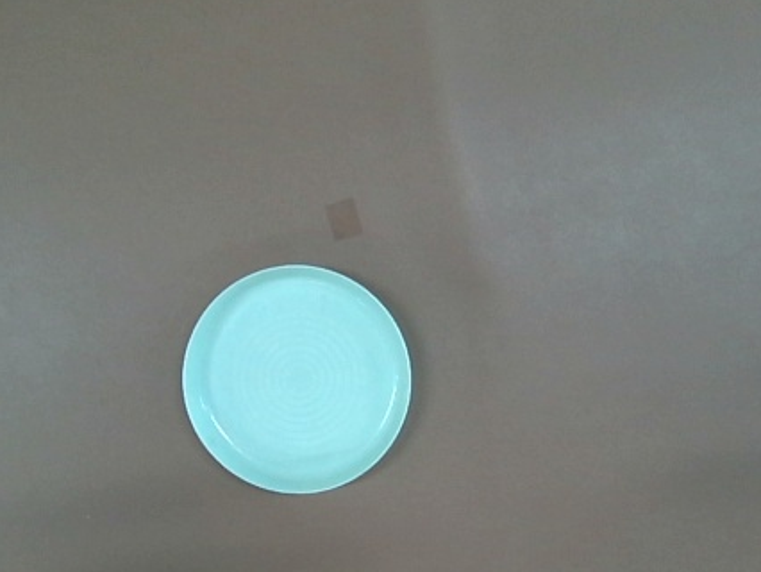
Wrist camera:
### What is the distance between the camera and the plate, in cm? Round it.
57 cm

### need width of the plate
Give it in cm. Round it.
19 cm

